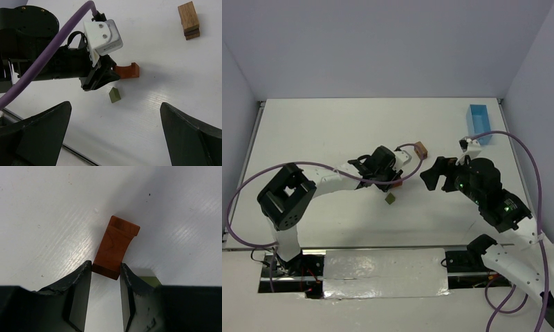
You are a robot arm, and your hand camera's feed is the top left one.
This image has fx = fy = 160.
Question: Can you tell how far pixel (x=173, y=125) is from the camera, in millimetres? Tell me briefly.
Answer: In camera coordinates, pixel (x=173, y=125) has a depth of 110 mm.

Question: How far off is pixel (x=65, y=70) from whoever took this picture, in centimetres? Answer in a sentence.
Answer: Seen from the camera, pixel (x=65, y=70) lies at a depth of 27.3 cm.

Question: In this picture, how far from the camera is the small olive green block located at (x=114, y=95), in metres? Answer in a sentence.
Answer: Measured from the camera, the small olive green block located at (x=114, y=95) is 0.384 m away.

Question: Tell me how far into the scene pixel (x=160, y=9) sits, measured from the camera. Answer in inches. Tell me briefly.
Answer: Pixel (x=160, y=9) lies at roughly 15.7 in from the camera.

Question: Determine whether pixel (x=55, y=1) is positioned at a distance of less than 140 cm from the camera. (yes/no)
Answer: yes

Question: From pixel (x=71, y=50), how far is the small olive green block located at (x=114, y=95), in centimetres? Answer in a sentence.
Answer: The small olive green block located at (x=114, y=95) lies at a distance from pixel (x=71, y=50) of about 15.7 cm.

